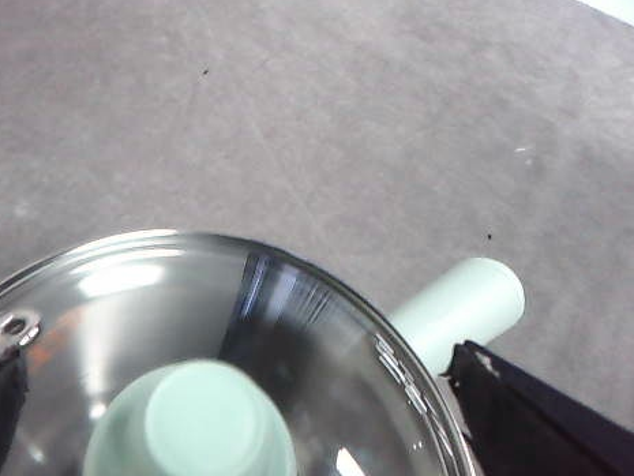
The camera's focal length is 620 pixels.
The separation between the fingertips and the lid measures 81 millimetres.
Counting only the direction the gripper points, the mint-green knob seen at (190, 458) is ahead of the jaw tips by 8 millimetres.
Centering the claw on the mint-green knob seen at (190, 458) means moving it 13 millimetres to the left and 31 millimetres down.
